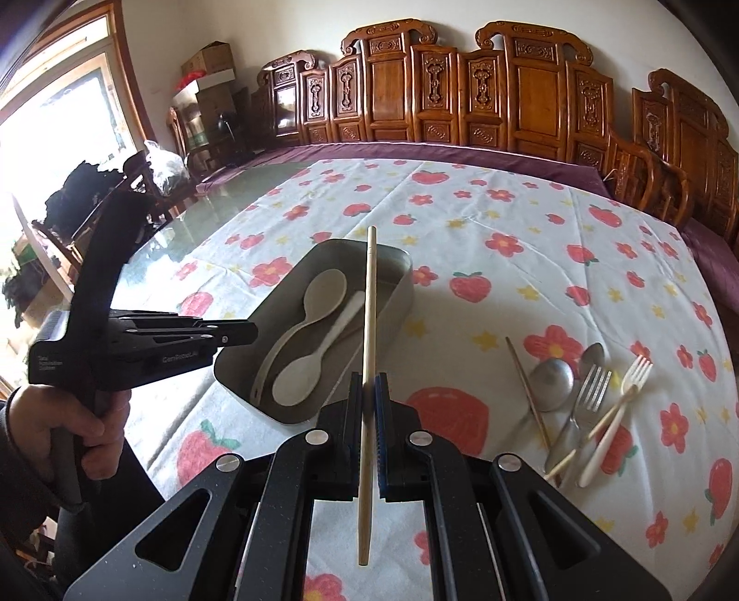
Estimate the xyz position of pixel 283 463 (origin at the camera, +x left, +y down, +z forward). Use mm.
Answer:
(23, 40, 66)

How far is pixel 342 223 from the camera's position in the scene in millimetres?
464

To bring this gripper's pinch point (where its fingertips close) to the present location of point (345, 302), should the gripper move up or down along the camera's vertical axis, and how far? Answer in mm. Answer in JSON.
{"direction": "up", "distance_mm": 47}

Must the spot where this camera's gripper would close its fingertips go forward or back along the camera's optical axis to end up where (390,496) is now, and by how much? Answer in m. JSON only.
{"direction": "back", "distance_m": 0.063}

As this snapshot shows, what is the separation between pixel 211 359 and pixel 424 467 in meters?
0.132

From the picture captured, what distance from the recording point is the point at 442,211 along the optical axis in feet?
1.458

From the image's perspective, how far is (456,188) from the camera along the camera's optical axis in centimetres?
50.0

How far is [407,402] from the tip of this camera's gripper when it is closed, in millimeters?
121

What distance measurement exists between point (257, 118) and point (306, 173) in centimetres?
139.3

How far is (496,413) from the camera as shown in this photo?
0.214 meters

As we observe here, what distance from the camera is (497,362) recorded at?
247mm

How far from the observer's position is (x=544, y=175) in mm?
765

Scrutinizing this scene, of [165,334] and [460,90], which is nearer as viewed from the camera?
[165,334]

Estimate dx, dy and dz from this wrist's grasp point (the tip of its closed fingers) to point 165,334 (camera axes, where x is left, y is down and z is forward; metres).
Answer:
(0.118, -0.024, 0.004)

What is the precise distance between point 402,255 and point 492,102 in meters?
1.136

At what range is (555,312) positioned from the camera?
10.66 inches

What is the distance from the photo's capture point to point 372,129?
124.2cm

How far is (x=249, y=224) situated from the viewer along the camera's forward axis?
540mm

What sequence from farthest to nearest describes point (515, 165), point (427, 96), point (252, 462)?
point (427, 96) → point (515, 165) → point (252, 462)

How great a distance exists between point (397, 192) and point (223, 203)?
0.504 meters

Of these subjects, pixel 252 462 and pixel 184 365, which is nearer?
pixel 252 462

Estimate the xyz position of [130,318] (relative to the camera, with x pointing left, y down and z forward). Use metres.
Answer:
(0.155, 0.004, 0.138)

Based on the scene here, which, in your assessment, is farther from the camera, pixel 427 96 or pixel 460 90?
pixel 427 96

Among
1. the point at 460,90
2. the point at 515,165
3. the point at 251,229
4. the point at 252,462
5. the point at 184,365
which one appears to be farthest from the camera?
the point at 460,90

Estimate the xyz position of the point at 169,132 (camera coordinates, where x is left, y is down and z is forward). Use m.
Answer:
(1.449, -1.312, 1.385)

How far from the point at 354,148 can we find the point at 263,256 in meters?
1.045

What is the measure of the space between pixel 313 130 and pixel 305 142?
9.9 cm
